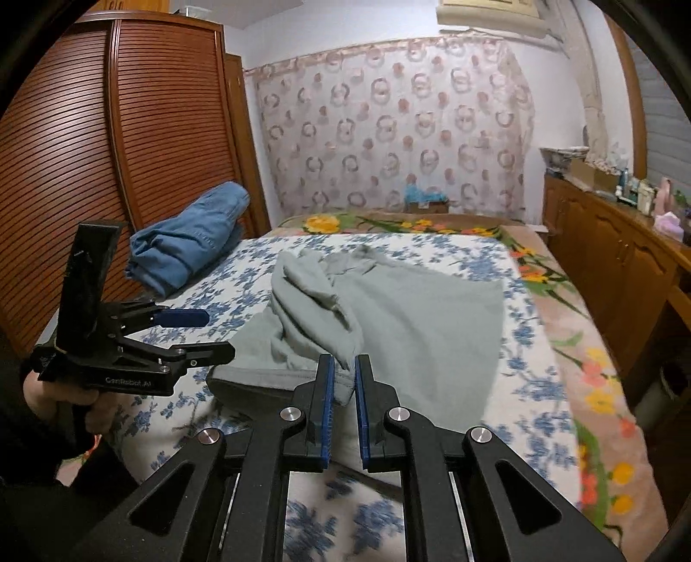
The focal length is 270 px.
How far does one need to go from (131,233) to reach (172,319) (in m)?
0.868

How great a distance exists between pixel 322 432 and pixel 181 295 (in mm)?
460

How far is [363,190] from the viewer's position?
2.100 meters

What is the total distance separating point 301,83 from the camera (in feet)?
5.663

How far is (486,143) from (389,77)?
880 mm

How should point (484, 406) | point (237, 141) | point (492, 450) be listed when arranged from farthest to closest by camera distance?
point (237, 141) > point (484, 406) > point (492, 450)

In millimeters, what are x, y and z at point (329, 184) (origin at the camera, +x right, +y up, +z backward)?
(-92, 951, -2156)

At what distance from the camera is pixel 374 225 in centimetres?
142.1

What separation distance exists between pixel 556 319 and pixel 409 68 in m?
1.968

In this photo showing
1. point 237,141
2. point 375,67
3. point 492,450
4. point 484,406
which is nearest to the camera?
point 492,450

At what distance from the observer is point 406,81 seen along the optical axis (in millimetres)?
1523

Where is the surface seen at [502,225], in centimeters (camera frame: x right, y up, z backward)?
(89.4, 40.6, -129.2)

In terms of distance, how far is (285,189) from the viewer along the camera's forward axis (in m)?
2.289

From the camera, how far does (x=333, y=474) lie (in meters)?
0.147

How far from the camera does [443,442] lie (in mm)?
68

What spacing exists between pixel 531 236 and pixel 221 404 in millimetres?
1495

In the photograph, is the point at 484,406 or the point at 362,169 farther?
the point at 362,169

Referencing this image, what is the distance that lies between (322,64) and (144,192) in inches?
69.89

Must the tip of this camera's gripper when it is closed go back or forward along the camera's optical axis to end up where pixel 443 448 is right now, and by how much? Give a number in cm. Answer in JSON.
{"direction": "back", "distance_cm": 6.4}

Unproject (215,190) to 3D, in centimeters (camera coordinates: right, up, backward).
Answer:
(-29.1, 25.1, -55.8)

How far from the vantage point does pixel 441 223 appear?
1375 mm

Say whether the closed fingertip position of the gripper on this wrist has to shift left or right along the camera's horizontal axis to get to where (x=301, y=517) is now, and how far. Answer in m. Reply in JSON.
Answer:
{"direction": "left", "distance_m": 0.024}

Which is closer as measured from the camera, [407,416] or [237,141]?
[407,416]

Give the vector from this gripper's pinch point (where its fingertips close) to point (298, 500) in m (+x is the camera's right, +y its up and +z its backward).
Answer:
(-0.027, -0.086, -0.003)

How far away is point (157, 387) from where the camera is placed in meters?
0.138

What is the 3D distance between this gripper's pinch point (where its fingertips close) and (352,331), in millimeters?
100

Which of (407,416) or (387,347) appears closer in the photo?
(407,416)
